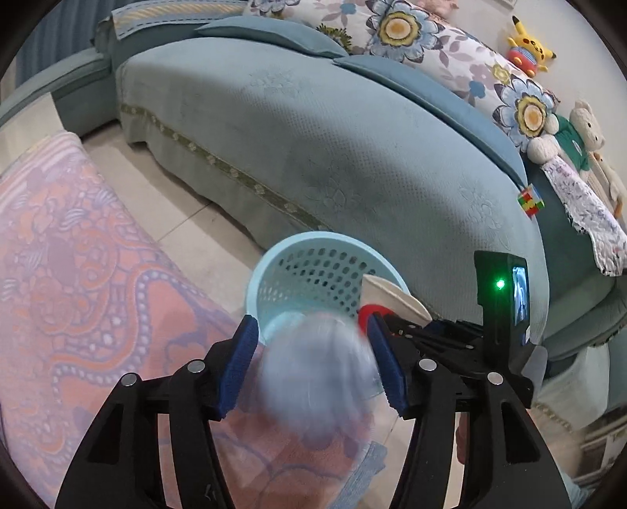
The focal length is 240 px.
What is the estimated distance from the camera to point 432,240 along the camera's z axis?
0.373 metres

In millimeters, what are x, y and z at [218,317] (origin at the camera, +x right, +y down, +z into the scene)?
(-59, 36, 138)

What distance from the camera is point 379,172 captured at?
0.348 metres

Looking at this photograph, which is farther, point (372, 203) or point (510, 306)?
point (372, 203)

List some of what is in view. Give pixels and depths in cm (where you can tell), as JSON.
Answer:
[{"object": "light-blue perforated trash basket", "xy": [274, 266], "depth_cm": 37.9}, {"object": "cup", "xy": [392, 293]}, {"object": "teal sofa", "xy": [333, 137], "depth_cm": 34.8}, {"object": "puzzle cube", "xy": [531, 200]}, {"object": "pink patterned cloth", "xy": [78, 274]}]

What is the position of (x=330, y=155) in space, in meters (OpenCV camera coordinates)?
(0.029, -0.170, 0.369)

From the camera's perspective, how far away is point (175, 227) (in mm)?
611

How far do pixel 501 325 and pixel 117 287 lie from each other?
25.2 centimetres

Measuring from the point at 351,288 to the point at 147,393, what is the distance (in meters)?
0.452

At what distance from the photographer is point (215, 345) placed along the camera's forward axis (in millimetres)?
88

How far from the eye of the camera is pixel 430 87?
0.514 metres

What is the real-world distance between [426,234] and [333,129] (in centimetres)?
22.9

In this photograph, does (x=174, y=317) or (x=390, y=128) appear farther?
(x=390, y=128)

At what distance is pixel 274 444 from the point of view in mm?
100

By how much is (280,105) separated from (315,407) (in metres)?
0.424

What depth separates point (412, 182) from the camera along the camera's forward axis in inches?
13.19

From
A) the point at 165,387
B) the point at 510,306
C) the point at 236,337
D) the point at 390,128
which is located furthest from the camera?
the point at 390,128

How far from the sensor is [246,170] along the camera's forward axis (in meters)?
0.484
